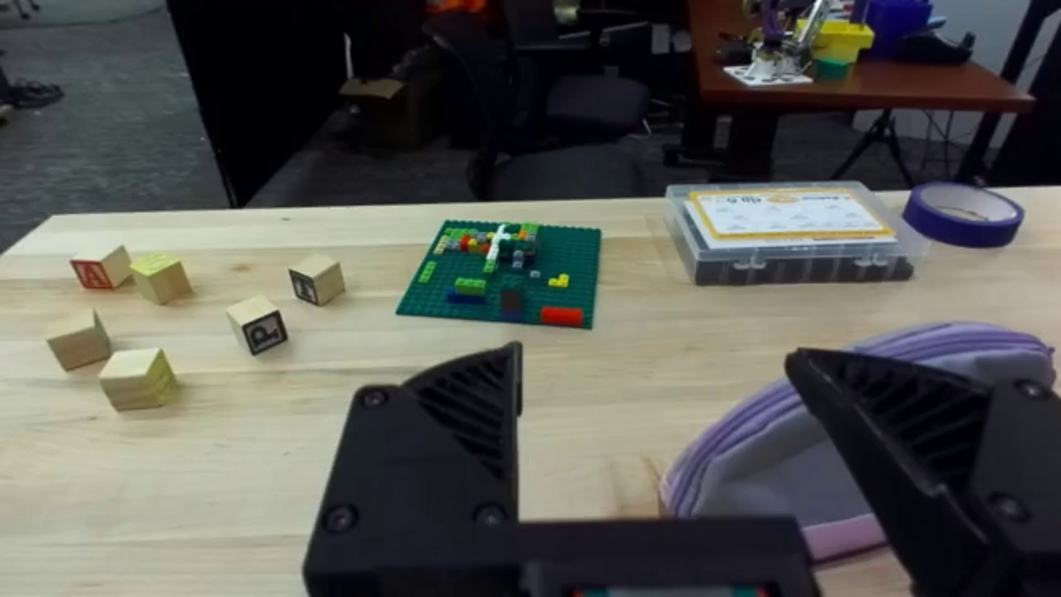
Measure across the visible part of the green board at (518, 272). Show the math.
Actual size ≈ 15.7 cm
Endpoints: (420, 265), (595, 279)
Size in the image = √((595 - 420)² + (279 - 265)²) = 176 px
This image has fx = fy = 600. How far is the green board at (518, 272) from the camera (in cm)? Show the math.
Distance = focal length · actual size / size in the image = 600 · 15.7 / 176 = 53.5 cm
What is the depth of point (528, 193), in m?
1.653
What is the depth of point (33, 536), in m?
0.335
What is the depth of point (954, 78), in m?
1.463
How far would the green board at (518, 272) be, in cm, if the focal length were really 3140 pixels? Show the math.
Distance = focal length · actual size / size in the image = 3140 · 15.7 / 176 = 280.1 cm
